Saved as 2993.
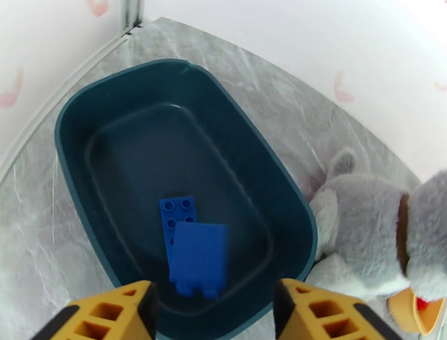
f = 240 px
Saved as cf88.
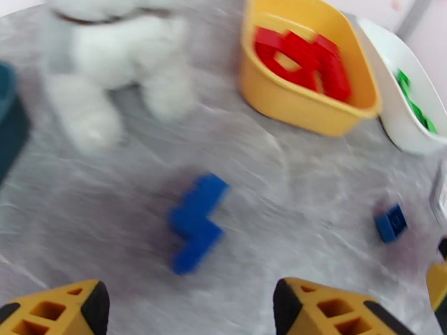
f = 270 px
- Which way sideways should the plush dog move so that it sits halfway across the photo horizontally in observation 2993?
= left
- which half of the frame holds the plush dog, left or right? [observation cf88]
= left
